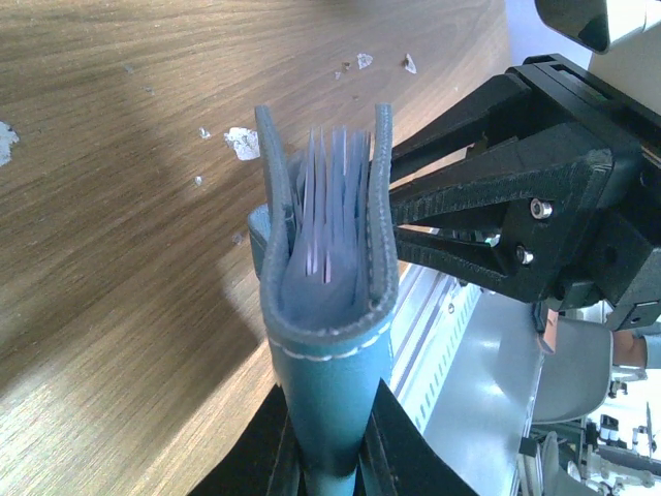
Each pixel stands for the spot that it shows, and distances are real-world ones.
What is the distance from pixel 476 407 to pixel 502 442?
176mm

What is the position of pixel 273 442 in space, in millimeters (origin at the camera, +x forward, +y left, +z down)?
(62, 9, 29)

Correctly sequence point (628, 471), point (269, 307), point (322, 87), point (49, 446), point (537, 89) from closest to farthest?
point (269, 307)
point (49, 446)
point (537, 89)
point (322, 87)
point (628, 471)

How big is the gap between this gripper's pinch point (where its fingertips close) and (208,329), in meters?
0.074

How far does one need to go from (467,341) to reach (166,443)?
13.46 inches

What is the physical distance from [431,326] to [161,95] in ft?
0.882

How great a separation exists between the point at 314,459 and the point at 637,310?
4.90 inches

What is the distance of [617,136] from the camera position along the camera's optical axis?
0.396 feet

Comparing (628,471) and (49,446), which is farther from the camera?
(628,471)

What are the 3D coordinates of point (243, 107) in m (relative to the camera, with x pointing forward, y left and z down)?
(0.163, 0.035, -0.058)

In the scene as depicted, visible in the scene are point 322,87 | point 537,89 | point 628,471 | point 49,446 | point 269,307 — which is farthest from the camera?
point 628,471

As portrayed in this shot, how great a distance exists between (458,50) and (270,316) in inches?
15.31

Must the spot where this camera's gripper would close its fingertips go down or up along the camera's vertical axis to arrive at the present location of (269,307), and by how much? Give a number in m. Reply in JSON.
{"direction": "up", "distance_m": 0.026}

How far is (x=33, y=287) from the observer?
106 mm

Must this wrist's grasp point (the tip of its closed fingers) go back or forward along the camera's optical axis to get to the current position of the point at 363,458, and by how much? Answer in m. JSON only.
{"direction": "back", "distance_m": 0.018}

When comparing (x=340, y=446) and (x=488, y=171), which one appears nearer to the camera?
(x=340, y=446)

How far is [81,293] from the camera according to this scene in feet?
0.379

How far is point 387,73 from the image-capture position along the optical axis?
262 mm

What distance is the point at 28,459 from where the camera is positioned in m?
0.106

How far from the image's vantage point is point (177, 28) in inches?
5.40

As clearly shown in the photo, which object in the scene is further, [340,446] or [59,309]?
[59,309]

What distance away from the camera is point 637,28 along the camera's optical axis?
0.109m

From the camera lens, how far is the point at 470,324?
1.395 ft

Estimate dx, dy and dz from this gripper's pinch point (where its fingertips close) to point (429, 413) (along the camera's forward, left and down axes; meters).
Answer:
(0.236, -0.081, 0.098)

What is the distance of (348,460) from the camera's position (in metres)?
0.075

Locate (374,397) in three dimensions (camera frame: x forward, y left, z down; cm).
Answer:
(7.4, -0.8, 2.7)
